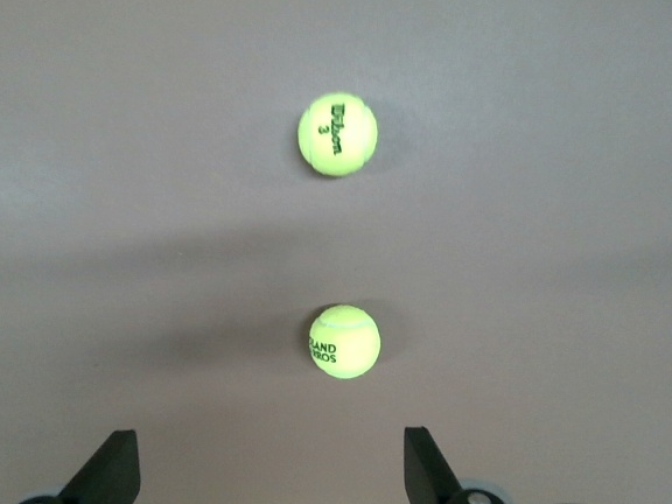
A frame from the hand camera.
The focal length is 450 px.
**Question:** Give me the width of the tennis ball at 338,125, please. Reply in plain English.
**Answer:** That'd be about 6.4 cm.

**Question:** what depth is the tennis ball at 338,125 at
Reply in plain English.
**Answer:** About 36.0 cm.

